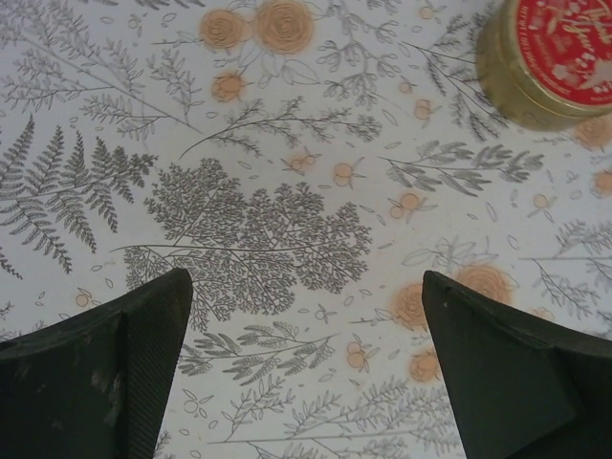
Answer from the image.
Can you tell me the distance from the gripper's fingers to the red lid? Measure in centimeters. Distance is 21.3 cm.
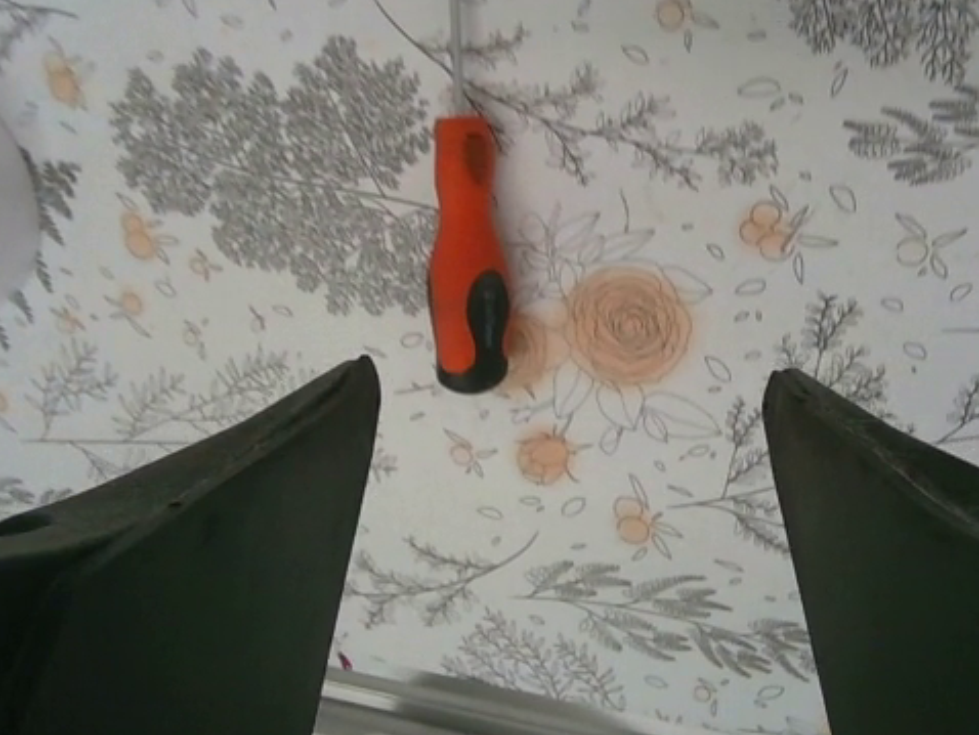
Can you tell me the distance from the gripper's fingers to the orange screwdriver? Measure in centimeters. Distance is 9.4 cm.
